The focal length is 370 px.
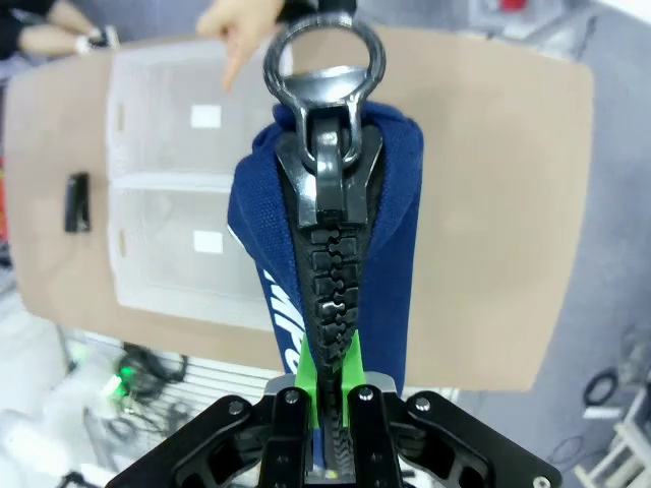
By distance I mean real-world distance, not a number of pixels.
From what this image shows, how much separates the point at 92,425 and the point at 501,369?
3.616 ft

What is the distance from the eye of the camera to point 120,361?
0.83 m

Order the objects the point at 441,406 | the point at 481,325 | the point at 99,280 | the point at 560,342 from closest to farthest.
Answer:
the point at 441,406 → the point at 481,325 → the point at 99,280 → the point at 560,342

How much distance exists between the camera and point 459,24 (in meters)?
1.17

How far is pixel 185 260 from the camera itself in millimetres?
612

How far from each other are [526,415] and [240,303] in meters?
1.75

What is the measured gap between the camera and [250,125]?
0.54 metres

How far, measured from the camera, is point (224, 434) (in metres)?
0.09

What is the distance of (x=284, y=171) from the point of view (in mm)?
106

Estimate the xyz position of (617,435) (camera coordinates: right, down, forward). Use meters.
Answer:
(1.861, 1.194, 1.602)

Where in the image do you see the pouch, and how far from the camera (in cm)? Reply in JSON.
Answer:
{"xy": [392, 223], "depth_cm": 10.9}

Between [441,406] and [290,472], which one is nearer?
[290,472]

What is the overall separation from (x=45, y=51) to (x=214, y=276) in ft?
4.45

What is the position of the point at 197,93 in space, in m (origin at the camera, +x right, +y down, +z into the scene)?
(-0.207, -0.250, 0.530)

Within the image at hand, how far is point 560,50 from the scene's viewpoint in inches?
45.42

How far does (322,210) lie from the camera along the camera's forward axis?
0.10 m

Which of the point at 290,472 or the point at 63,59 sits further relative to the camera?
the point at 63,59

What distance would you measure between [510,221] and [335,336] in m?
0.52
